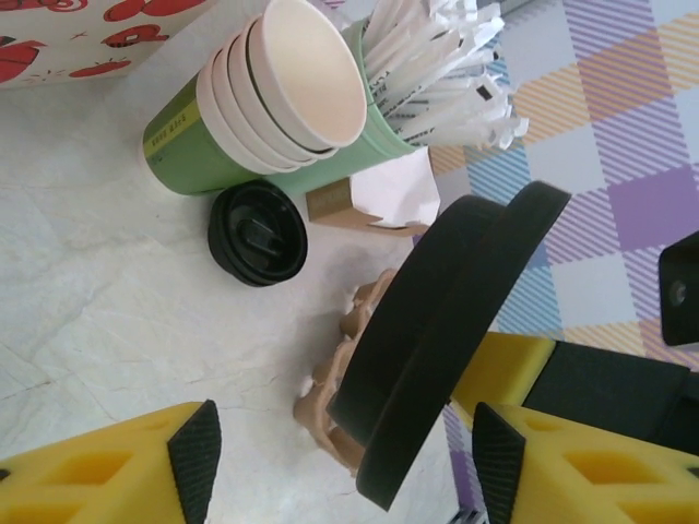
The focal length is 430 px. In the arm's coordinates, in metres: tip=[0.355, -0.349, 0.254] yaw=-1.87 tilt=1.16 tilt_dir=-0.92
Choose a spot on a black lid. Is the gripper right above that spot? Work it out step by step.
Black lid: pixel (258, 240)
Spot straight below the gripper: (346, 425)
Offset right in the image ≈ 0.141 m, after correcting for the viewing angle (in raw pixels, the point is left of the landing spot)
Offset up in the image ≈ 0.153 m
Image right, in the arm's axes = (cos(yaw), sin(yaw)) = (cos(-1.87), sin(-1.87)) = (-0.295, -0.956)
Image up, in the arm's axes = (-sin(yaw), cos(yaw)) = (0.956, -0.295)
Move = offset right * image right + offset up * image up = 0.141 * (-0.295, -0.956) + 0.153 * (0.956, -0.295) = (0.105, -0.180) m
New position = tip + move = (0.355, -0.349) + (0.105, -0.180) = (0.460, -0.529) m
Length of the move = sqrt(0.105^2 + (-0.180)^2) = 0.208 m
Lined up (within 0.02 m)? 0.208 >= 0.02, so no
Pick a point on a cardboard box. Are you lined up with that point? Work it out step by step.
Cardboard box: pixel (55, 40)
Spot straight below the gripper: (346, 425)
Offset right in the image ≈ -0.042 m
Offset up in the image ≈ 0.187 m
Image right, in the arm's axes = (cos(yaw), sin(yaw)) = (cos(-1.87), sin(-1.87)) = (-0.295, -0.956)
Image up, in the arm's axes = (-sin(yaw), cos(yaw)) = (0.956, -0.295)
Move = offset right * image right + offset up * image up = -0.042 * (-0.295, -0.956) + 0.187 * (0.956, -0.295) = (0.191, -0.015) m
New position = tip + move = (0.355, -0.349) + (0.191, -0.015) = (0.546, -0.364) m
Length of the move = sqrt(0.191^2 + (-0.015)^2) = 0.192 m
Lined up (within 0.02 m)? 0.192 >= 0.02, so no
